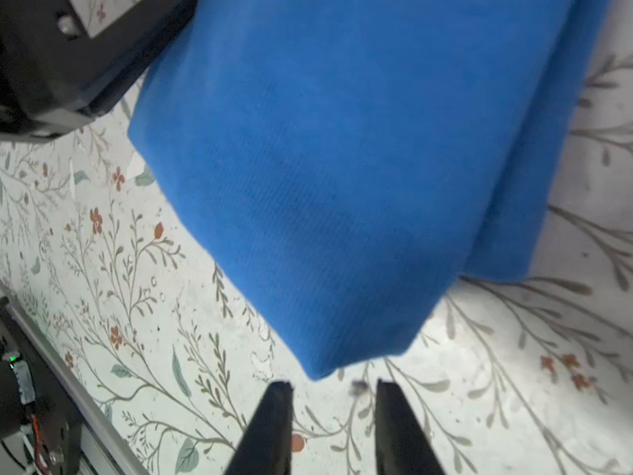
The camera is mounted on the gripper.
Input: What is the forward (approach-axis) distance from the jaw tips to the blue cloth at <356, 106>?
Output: About 1.8 in.
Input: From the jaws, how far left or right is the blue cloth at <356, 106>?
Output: 0.3 in to the right.
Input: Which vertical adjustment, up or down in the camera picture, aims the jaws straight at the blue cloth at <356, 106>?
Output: Up.
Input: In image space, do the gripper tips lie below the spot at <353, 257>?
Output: Yes.
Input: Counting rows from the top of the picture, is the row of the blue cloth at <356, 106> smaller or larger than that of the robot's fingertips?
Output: Smaller.
